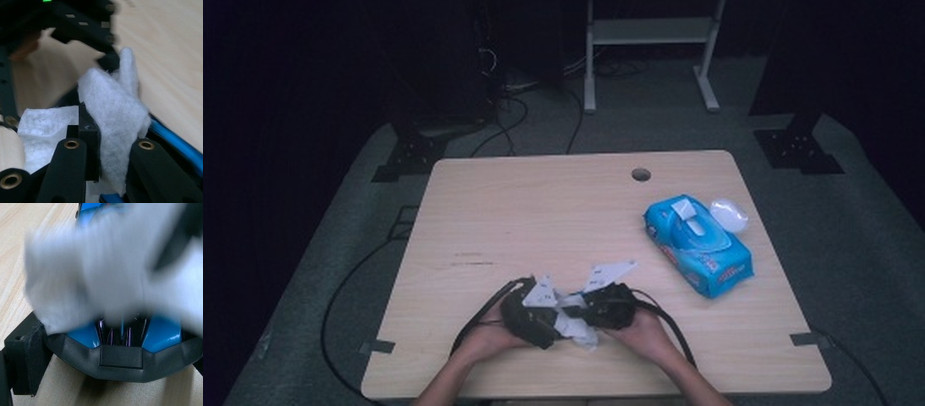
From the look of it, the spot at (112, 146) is 7.4 centimetres from the camera.
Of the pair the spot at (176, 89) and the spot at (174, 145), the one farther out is the spot at (176, 89).
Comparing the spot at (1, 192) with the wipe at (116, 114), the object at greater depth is the wipe at (116, 114).
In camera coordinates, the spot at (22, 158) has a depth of 13.9 centimetres.
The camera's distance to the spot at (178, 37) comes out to 21.6 centimetres.
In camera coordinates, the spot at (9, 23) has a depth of 9.8 centimetres.
